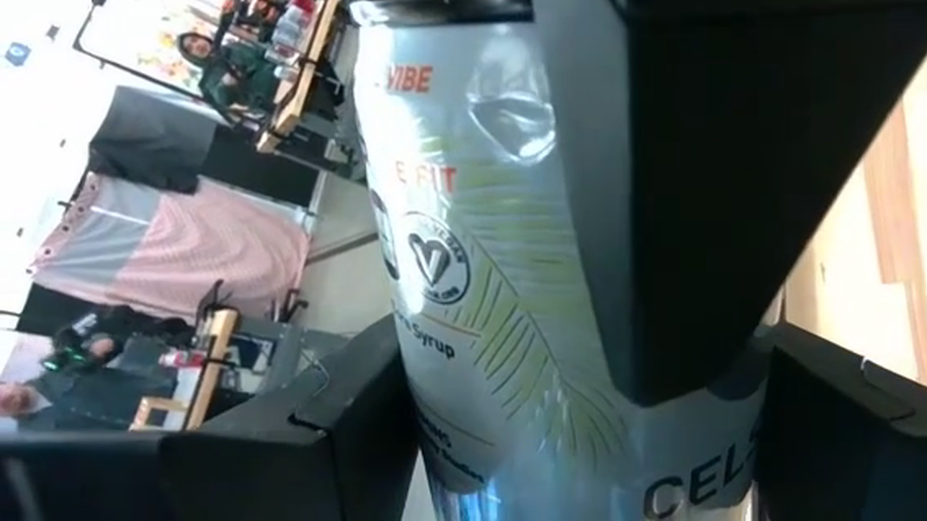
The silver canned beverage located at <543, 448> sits 0.040 m from the gripper's fingertips.
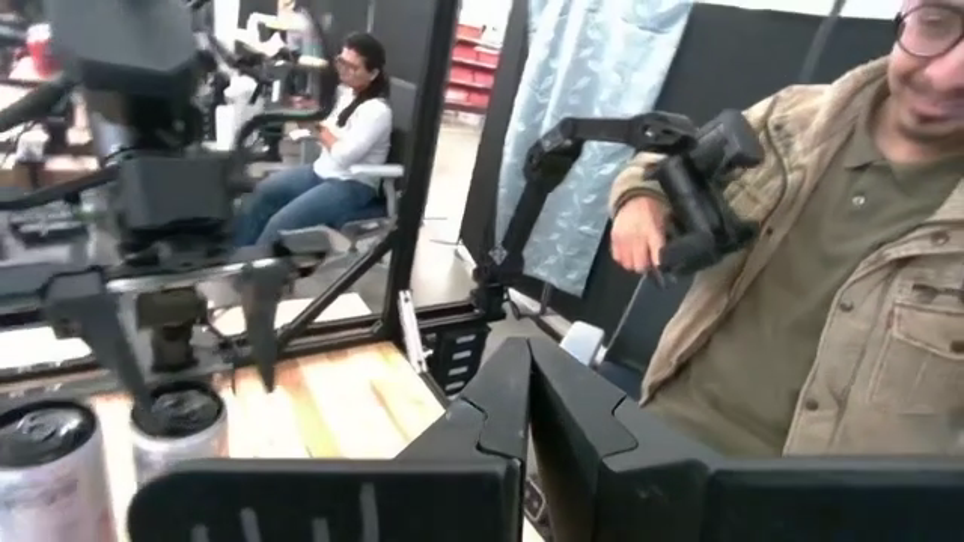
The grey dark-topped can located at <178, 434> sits 0.295 m from the gripper's fingertips.
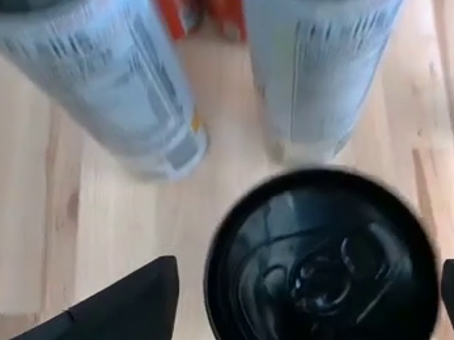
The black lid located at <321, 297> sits 0.009 m from the gripper's fingertips.
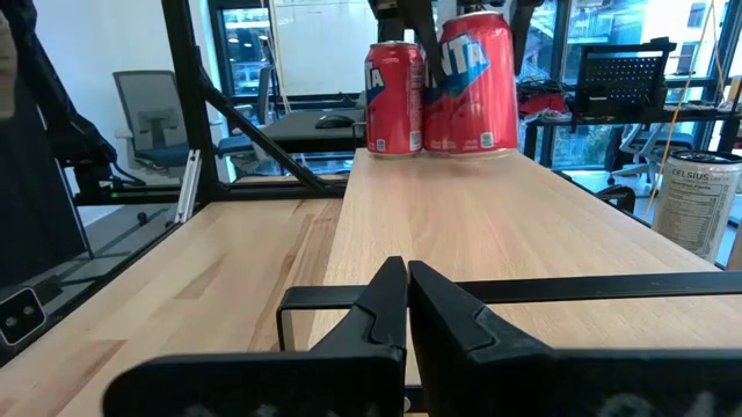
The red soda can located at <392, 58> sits 0.305 m from the gripper's fingertips.
